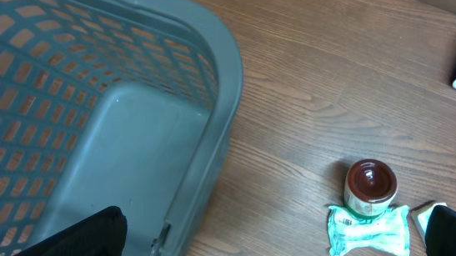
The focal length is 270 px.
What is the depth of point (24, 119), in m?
0.332
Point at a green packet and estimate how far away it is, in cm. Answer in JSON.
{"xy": [380, 233], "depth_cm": 40.9}
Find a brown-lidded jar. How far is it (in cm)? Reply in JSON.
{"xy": [371, 188], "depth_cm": 36.1}
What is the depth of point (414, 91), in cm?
47.7
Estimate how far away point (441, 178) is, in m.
0.450
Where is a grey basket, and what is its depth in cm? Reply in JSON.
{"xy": [121, 68], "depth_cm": 40.2}
